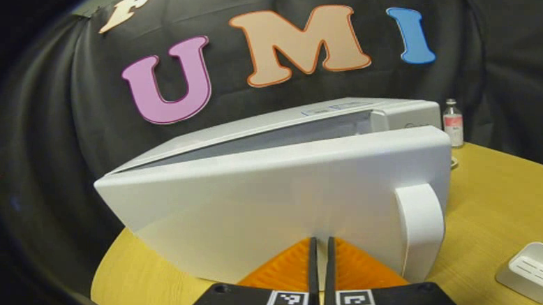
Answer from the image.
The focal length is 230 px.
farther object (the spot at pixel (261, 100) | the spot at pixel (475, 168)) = spot at pixel (261, 100)
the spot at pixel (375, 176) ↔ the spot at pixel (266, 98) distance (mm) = 515
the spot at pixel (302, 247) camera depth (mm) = 126
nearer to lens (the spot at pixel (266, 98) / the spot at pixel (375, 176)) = spot at pixel (375, 176)
